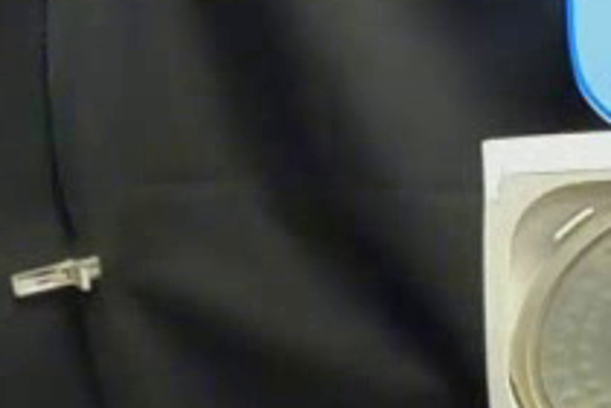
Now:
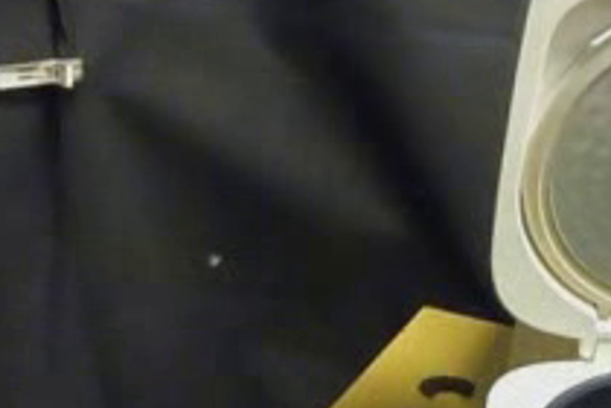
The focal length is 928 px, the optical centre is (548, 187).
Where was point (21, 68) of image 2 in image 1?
[39, 273]
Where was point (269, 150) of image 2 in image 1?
[294, 320]
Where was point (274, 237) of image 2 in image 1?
[313, 403]
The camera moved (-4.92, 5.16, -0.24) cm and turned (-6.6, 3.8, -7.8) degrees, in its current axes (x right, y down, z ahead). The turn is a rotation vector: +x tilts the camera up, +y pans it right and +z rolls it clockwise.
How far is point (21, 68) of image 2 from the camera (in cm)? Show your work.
In image 1: (39, 273)
Lens distortion: too large to triangulate
Depth ≈ 78.0 cm
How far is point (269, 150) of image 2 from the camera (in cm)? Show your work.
In image 1: (294, 320)
Lens distortion: too large to triangulate
Depth ≈ 91.1 cm
